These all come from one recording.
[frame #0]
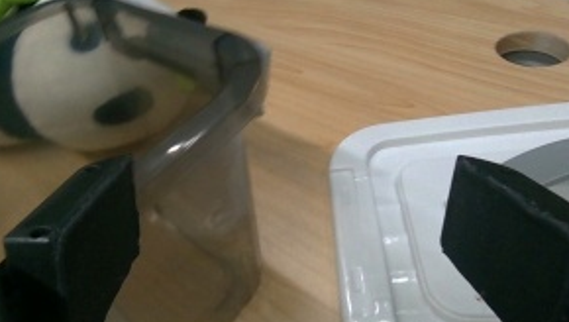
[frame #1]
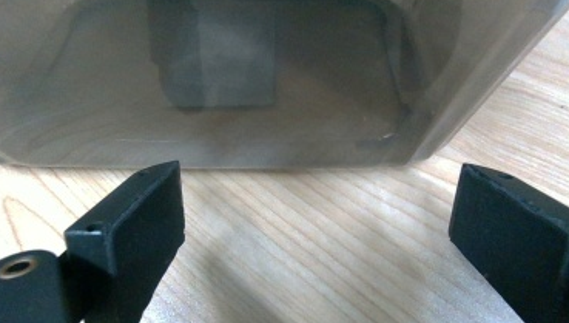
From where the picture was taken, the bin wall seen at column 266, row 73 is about 7.4 centimeters away.
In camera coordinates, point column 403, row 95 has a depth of 7.9 centimeters.
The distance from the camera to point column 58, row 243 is 11.8 centimeters.
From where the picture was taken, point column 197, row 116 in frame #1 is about 8.8 centimeters away.
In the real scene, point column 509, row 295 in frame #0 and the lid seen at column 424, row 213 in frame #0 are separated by 16.6 centimeters, point to point.
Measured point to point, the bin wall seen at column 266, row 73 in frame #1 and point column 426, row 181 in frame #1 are 8.5 centimeters apart.
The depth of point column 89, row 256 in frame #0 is 7.0 centimeters.
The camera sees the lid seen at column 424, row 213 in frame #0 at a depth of 24.5 centimeters.
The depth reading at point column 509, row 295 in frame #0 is 8.3 centimeters.
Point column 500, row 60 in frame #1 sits 6.9 centimeters from the camera.
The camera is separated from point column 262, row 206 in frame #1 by 12.4 centimeters.
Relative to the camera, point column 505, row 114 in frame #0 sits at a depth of 27.6 centimeters.
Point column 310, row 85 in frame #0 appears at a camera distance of 34.6 centimeters.
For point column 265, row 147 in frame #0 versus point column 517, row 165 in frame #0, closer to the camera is point column 517, row 165 in frame #0.
